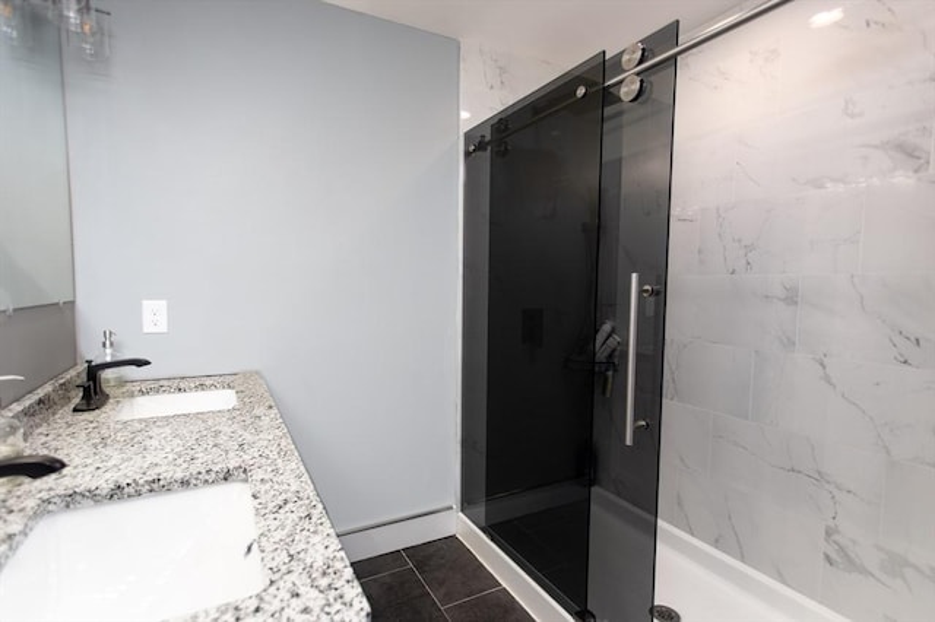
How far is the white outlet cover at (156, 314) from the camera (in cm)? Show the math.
Opposite edges: (155, 299), (155, 334)
Physical size ≈ 12.7 cm
Apparent size = 334 − 299 = 35 px
Focal length ≈ 450 px
Distance from the camera = focal length × physical size / apparent size = 450 × 12.7 / 35 = 163.3 cm
